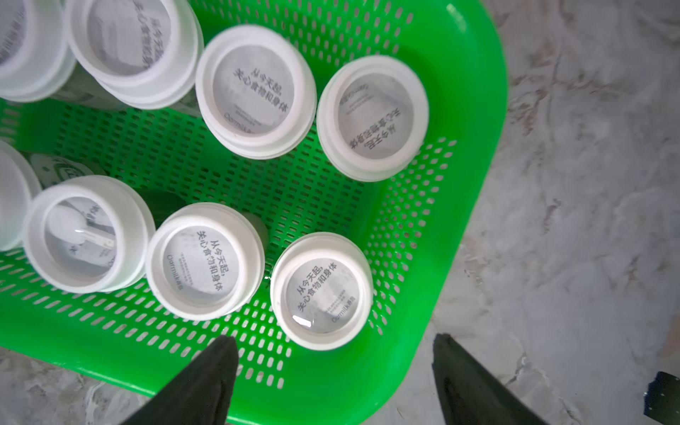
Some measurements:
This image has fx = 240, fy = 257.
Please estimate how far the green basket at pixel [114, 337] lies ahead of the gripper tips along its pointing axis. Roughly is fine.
0.03 m
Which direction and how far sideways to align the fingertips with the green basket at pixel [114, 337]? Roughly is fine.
left: 0.14 m
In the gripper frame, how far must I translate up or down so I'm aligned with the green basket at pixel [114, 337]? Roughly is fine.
down: 0.04 m
